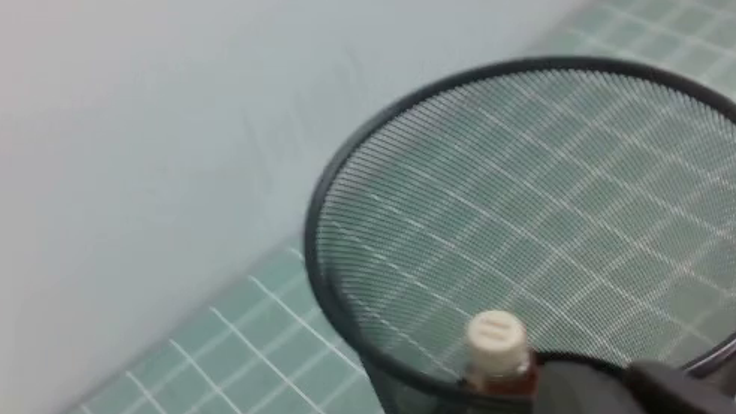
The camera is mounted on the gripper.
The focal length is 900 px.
Query: What's the actual width across the white cap? No need to be exact.
Result: 29 mm
Query: Find the distance between the white cap and the camera. No need to be exact.
Result: 494 mm
